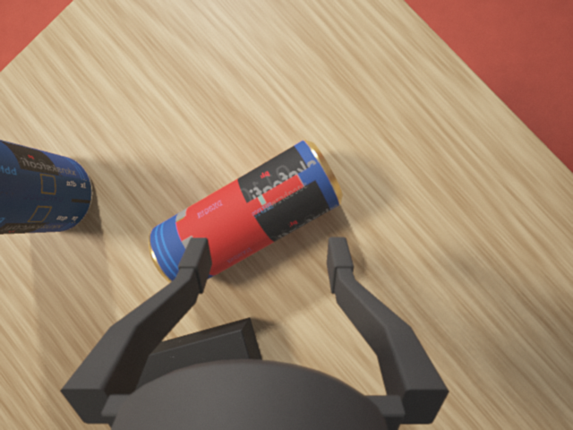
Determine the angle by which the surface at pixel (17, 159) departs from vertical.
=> ~0 degrees.
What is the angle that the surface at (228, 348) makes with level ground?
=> ~0 degrees.
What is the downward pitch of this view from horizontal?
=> ~85 degrees.
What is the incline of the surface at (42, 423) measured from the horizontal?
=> ~0 degrees.
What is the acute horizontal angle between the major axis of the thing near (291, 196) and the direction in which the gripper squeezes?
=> ~29 degrees.
